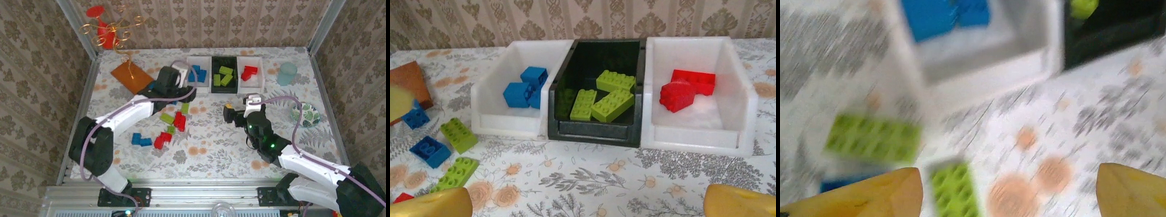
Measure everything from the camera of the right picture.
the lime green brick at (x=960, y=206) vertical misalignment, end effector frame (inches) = 4.2 down
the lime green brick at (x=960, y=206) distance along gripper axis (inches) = 3.0
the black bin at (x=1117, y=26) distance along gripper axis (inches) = 6.9
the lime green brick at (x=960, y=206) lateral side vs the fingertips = left
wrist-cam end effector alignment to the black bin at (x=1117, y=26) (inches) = 3.9 right; 0.1 up
